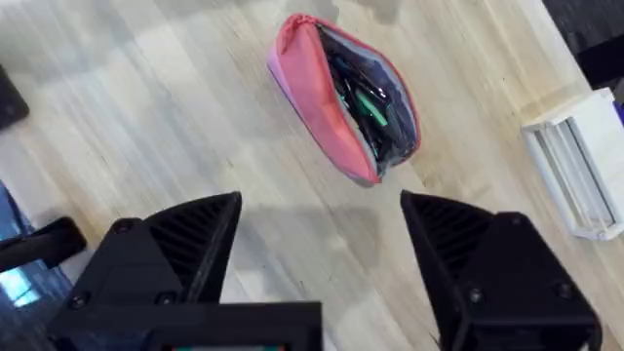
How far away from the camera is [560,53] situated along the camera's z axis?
545 mm

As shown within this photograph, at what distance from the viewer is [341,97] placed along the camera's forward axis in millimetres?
462

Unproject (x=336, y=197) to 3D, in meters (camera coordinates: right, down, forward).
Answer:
(0.028, 0.037, 0.488)

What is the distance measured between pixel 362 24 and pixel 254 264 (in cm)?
36.1

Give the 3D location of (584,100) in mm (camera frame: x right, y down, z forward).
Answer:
(368, -96, 489)

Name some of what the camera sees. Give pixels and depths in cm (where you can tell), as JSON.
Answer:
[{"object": "white slatted rack", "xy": [575, 170], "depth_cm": 50.7}, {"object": "bag", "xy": [346, 97]}]

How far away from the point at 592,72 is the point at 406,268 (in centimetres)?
139.7

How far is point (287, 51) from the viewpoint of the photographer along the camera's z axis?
0.42 metres

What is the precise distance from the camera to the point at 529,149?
53.1 cm

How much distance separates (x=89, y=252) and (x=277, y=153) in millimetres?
265

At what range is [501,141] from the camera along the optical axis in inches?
20.72

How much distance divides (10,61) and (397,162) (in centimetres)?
49.5

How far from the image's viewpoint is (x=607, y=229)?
488 mm

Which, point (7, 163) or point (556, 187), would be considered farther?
point (556, 187)

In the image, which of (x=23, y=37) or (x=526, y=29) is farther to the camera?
(x=526, y=29)

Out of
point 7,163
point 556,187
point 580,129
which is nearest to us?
point 7,163

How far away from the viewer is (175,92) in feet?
1.51

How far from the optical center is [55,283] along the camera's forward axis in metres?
1.22
